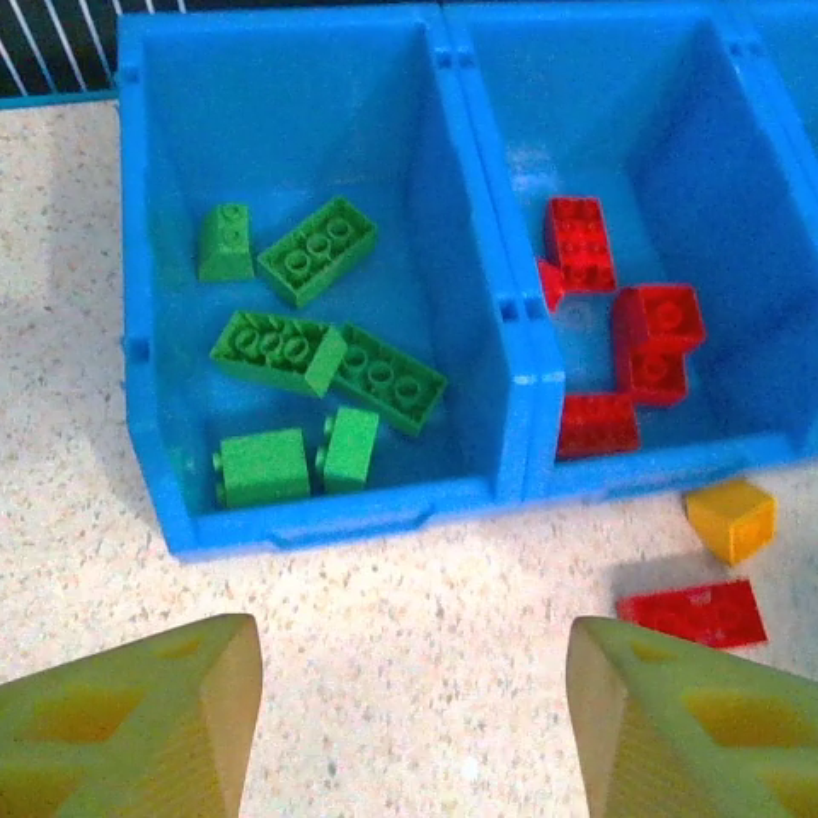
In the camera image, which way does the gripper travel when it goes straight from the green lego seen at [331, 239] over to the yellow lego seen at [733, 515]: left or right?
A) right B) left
A
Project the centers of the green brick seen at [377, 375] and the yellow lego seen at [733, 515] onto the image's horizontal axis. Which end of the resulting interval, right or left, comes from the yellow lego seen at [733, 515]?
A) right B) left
A
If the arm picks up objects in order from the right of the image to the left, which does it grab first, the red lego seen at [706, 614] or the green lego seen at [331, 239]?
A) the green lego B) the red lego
B
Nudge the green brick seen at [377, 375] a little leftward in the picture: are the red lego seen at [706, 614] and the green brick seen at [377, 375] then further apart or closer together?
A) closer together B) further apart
B
